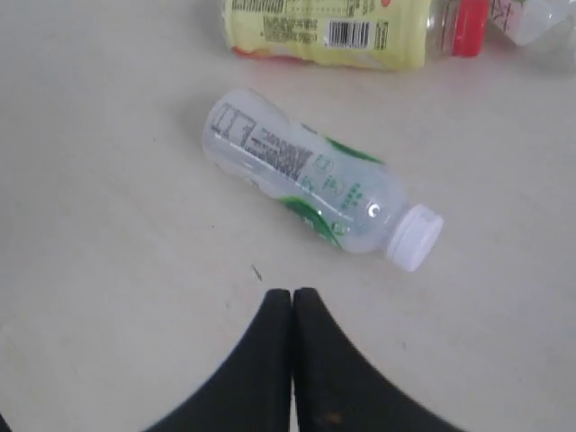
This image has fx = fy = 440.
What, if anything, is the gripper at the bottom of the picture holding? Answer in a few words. Nothing
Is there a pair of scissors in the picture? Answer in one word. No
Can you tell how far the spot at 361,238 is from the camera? around 27.8 cm
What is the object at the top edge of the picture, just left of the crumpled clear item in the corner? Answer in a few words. A yellow-labelled bottle with a red cap
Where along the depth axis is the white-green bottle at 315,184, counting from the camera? around 28.7 cm
